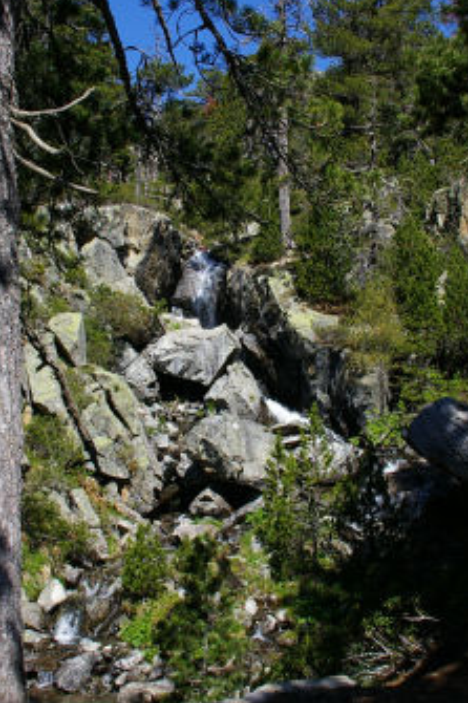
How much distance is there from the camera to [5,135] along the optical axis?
4.24 metres

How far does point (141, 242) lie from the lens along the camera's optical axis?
2731cm

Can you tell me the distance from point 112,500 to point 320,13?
30109mm

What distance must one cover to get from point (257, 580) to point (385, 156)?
81.7ft

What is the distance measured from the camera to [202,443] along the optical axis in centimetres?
1589

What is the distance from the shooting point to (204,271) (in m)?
27.9

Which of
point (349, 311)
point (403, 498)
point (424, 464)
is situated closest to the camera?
point (403, 498)

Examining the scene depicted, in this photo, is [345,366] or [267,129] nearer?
[267,129]

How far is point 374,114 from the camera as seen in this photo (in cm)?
2804

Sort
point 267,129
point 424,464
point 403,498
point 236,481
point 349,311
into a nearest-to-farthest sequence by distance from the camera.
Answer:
point 267,129 < point 403,498 < point 424,464 < point 236,481 < point 349,311

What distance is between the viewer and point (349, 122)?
109 feet

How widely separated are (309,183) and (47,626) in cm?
874

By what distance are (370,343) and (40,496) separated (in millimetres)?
8973

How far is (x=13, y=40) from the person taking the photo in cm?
443

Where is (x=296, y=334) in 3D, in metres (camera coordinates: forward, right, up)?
(19.85, 1.79, 0.49)

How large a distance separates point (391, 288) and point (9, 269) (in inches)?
614

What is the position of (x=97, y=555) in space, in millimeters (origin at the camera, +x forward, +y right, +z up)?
(13433, -2547, -3792)

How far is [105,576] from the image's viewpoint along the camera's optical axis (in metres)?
12.9

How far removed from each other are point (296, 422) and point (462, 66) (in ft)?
41.3

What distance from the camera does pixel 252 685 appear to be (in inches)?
261

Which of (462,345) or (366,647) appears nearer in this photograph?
(366,647)

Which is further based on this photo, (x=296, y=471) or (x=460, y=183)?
(x=460, y=183)

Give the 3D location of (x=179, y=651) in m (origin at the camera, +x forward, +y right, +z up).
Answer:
(6.93, -0.52, -2.87)
